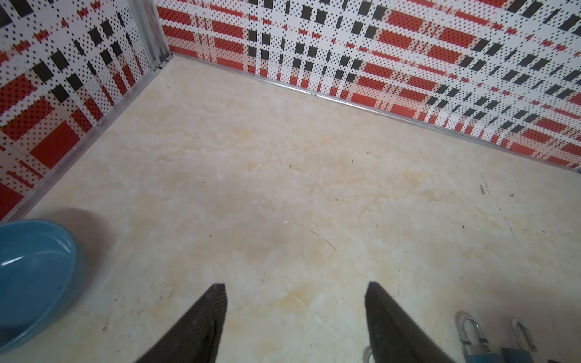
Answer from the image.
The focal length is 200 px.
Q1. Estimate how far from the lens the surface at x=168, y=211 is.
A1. 11.5 in

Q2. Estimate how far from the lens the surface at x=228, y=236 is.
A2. 11.4 in

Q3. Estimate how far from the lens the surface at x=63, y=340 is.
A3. 8.2 in

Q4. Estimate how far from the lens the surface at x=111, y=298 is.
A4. 9.1 in

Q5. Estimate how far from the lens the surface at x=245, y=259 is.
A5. 11.0 in

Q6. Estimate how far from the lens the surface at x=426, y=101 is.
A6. 21.3 in

